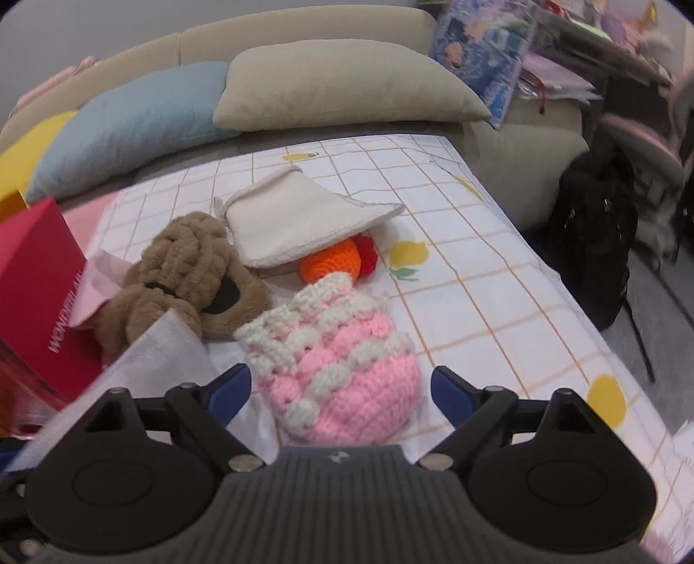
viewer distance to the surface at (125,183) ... 0.453m.
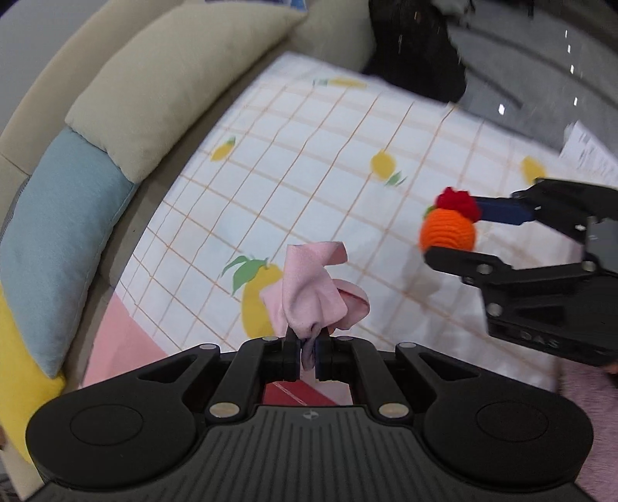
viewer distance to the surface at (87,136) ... 0.394m.
